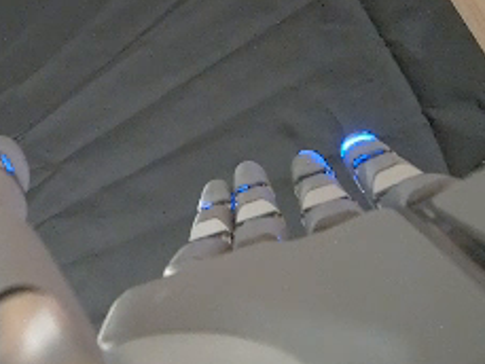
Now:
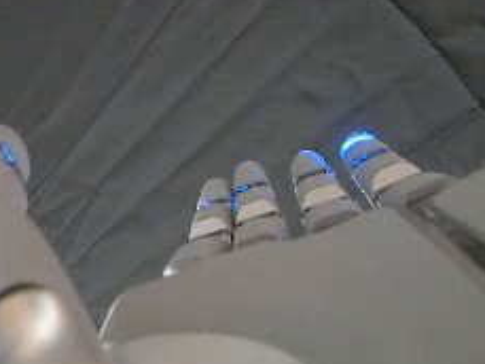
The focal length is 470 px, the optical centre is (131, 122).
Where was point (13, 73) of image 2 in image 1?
out of view
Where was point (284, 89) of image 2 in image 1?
[267, 118]
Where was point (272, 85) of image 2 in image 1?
[256, 110]
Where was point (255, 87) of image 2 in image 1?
[239, 108]
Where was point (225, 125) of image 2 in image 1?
[200, 138]
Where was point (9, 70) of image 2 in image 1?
out of view
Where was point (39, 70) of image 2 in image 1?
[25, 31]
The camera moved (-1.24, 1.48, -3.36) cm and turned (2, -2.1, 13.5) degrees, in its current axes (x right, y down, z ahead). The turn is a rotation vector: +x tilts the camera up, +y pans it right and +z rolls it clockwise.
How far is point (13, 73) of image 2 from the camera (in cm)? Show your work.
In image 1: out of view, so can't triangulate
Depth by eye: about 99.8 cm
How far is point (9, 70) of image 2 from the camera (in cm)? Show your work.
In image 1: out of view, so can't triangulate
Depth by eye: about 100.3 cm
